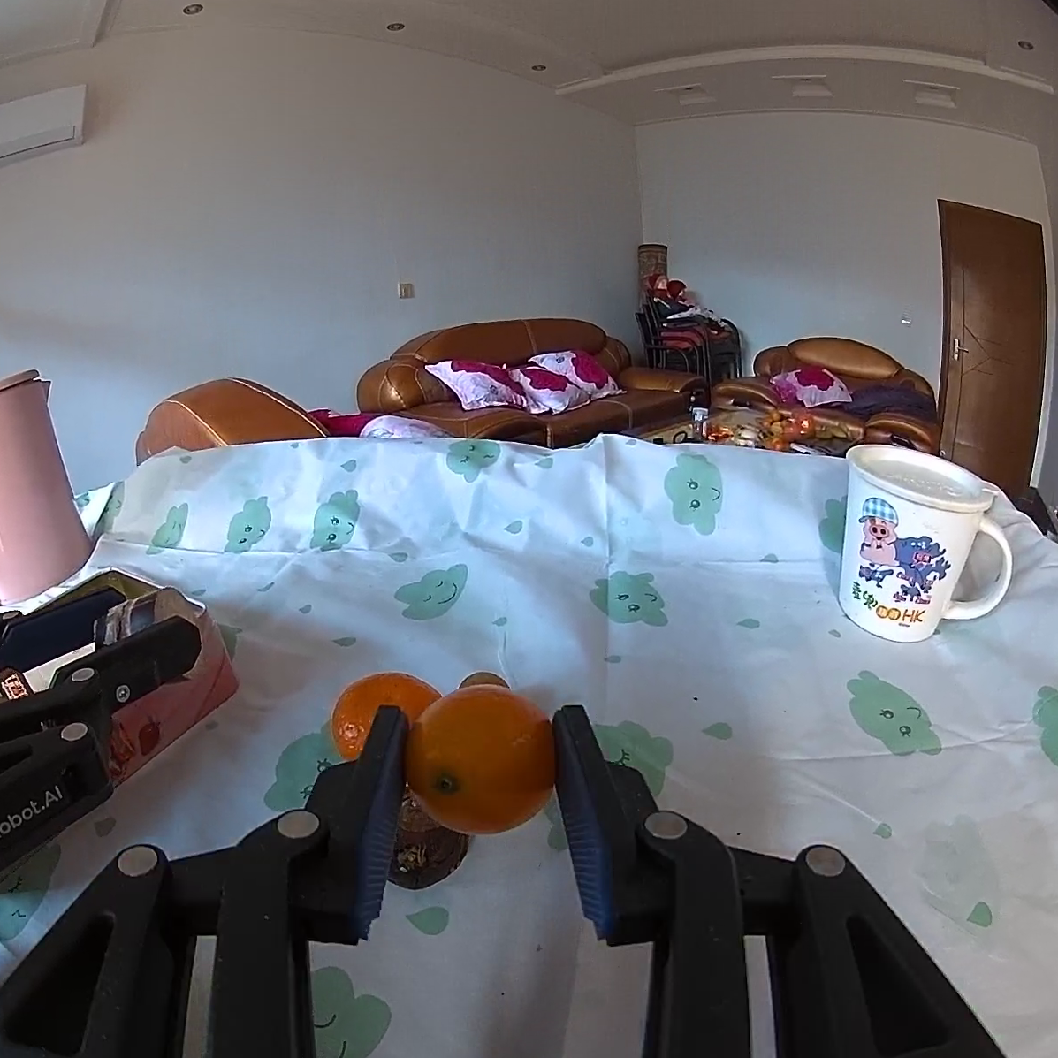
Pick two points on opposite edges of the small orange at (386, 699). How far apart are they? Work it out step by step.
True span ~ 4.1 cm
Opposite edges: (332, 733), (419, 679)
Span in the image = sqrt((419 - 332)**2 + (733 - 679)**2) = 102 px
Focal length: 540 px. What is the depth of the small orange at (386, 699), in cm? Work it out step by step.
Distance from the camera = focal length * true span / span in the image = 540 * 4.1 / 102 = 21.7 cm
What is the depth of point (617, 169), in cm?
345.5
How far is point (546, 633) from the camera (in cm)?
28.8
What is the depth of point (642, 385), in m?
3.212
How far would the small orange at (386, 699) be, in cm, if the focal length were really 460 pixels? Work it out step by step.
Distance from the camera = focal length * true span / span in the image = 460 * 4.1 / 102 = 18.5 cm
